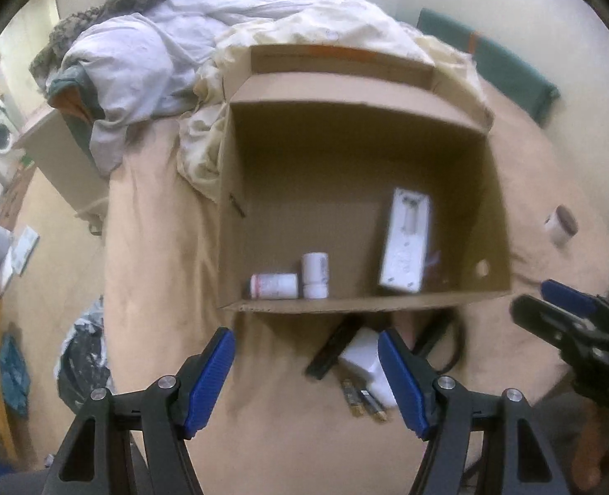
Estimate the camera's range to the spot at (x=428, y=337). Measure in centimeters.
Maybe 25.1 centimeters.
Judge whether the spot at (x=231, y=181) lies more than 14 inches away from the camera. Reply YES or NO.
NO
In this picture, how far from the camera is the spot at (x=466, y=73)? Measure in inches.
Approximately 14.7 inches.
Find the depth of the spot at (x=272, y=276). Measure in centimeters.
Its depth is about 26.1 centimeters.
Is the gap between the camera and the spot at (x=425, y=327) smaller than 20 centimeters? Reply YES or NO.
NO
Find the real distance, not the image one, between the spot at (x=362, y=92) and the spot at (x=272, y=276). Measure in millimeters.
My estimate is 224 millimeters.
